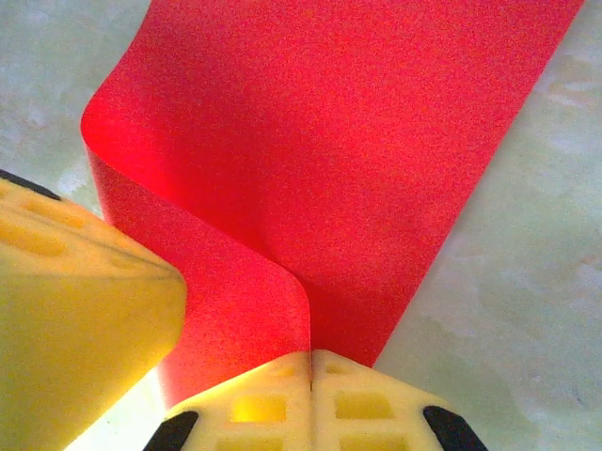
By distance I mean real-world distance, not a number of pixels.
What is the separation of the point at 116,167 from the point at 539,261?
4.46 inches

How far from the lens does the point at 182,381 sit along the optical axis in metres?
0.105

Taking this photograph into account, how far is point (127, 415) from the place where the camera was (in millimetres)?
114

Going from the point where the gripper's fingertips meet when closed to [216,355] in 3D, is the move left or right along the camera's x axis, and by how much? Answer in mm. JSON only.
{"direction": "left", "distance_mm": 26}

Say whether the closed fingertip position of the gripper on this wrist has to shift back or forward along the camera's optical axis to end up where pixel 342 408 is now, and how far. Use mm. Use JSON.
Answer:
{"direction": "back", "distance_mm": 21}

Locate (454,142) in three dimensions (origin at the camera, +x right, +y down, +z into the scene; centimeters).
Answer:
(3.4, -1.9, 8.1)

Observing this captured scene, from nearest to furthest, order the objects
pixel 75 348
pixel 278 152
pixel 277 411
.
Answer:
pixel 75 348
pixel 277 411
pixel 278 152

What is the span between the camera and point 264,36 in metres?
0.092

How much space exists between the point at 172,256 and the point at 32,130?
0.066m

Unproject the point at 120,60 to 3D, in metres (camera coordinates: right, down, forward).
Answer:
(-0.053, -0.048, 0.105)

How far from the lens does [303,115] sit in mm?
91

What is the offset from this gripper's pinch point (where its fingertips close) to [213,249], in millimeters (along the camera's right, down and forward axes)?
(-26, -30, 7)

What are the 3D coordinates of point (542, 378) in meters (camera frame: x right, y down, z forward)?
(0.053, 0.034, 0.081)

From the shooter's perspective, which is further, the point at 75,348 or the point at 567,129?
the point at 567,129

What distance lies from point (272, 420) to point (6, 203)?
6.4 cm

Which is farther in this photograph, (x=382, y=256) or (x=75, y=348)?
(x=382, y=256)

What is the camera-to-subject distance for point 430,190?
0.083 m

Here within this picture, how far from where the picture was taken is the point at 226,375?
3.97 inches

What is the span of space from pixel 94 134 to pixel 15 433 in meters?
0.087

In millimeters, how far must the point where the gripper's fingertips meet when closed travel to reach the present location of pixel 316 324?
12

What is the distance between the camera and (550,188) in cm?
7.8

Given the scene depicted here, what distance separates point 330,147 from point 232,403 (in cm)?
6.0

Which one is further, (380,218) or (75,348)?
(380,218)

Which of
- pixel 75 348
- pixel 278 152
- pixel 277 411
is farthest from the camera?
pixel 278 152

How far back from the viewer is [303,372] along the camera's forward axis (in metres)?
0.078

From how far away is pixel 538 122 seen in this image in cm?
7.8

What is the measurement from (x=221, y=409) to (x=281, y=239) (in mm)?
43
